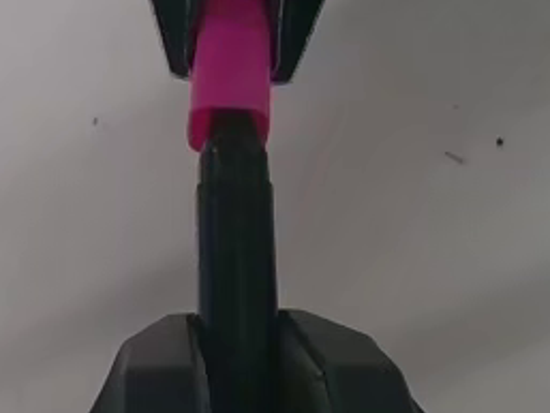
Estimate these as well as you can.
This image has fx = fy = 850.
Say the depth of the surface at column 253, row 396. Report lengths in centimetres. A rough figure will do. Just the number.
9
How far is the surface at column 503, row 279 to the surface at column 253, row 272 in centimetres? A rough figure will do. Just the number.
9
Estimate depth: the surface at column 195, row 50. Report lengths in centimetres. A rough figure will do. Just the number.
12
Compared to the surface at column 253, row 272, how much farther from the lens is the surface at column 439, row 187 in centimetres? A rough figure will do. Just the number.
9
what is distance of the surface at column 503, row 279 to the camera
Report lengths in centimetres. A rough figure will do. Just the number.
17
